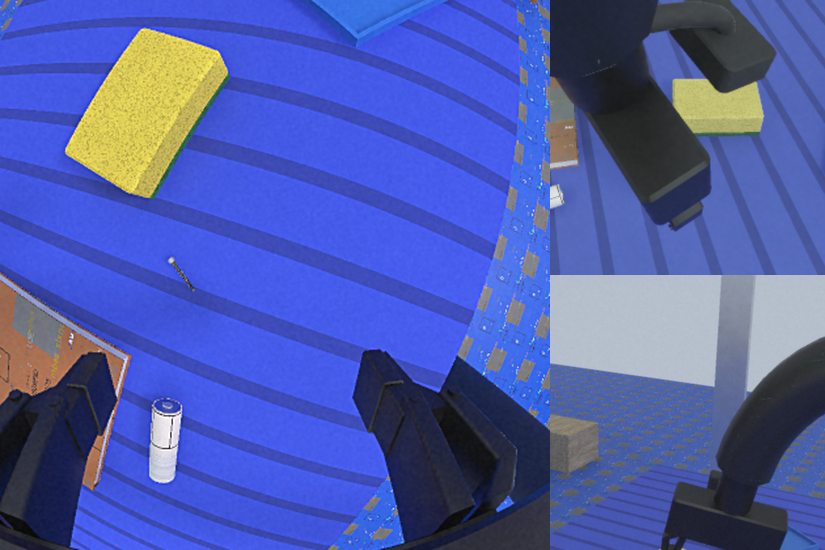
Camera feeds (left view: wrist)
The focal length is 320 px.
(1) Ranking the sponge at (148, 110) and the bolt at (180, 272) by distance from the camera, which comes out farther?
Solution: the bolt
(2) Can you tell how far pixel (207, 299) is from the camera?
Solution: 8.0 inches
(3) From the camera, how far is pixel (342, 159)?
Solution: 7.4 inches
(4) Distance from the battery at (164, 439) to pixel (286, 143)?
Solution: 8.5 inches
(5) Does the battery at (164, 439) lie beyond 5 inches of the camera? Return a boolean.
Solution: true
